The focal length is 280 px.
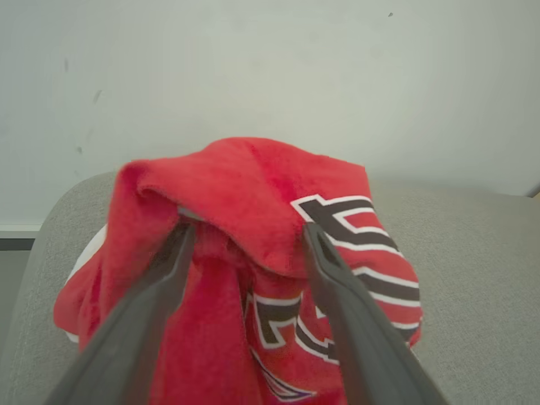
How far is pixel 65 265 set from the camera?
0.205m

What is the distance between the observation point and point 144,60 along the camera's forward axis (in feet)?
1.100

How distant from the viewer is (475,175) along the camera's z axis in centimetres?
60.4

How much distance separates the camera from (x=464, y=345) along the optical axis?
21.2cm

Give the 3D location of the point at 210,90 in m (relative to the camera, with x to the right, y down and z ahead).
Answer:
(-0.082, -0.152, 0.377)

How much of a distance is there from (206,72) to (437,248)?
350 mm

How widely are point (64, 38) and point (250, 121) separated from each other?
0.803ft

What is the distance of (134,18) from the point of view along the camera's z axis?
0.997 ft

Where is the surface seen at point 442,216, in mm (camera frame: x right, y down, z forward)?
(222, 18, 355)

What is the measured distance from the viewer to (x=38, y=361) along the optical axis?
157 millimetres

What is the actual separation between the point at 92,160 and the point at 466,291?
51.2cm

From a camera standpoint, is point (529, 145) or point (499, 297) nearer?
point (499, 297)

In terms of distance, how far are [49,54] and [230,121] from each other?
23.2 cm

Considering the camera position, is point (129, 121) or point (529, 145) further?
point (529, 145)

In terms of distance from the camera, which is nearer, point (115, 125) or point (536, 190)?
point (115, 125)

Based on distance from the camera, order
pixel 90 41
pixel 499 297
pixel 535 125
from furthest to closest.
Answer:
pixel 535 125
pixel 90 41
pixel 499 297

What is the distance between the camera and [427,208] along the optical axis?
1.184ft

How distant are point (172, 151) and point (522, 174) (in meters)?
0.763

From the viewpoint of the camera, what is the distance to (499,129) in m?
0.522

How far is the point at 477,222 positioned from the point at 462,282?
0.482ft

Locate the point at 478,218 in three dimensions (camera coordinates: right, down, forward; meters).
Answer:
(0.288, 0.022, 0.378)

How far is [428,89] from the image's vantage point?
439 millimetres

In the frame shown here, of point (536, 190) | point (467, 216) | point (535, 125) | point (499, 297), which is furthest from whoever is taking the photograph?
point (536, 190)
